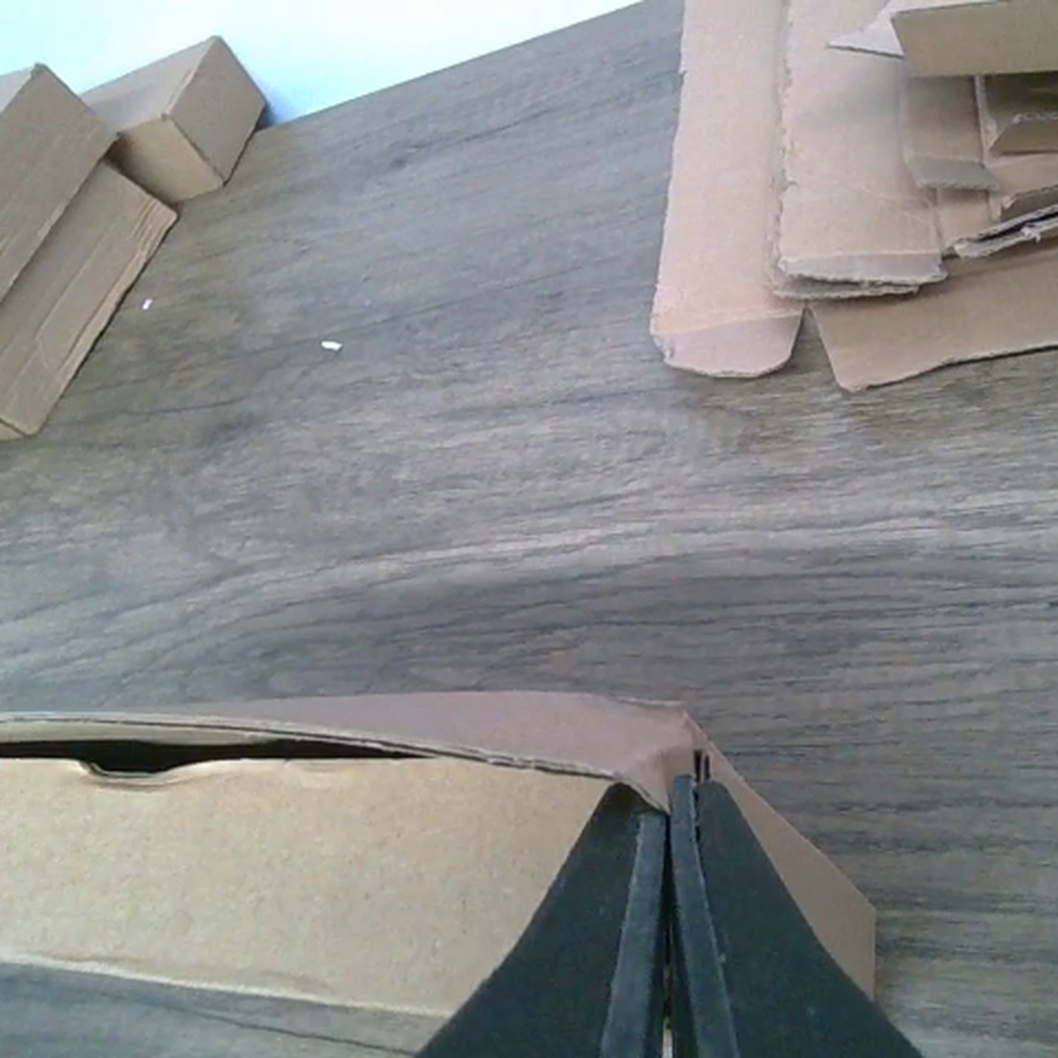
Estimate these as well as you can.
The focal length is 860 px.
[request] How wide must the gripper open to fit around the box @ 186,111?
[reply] 10.9 cm
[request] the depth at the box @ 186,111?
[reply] 54.2 cm
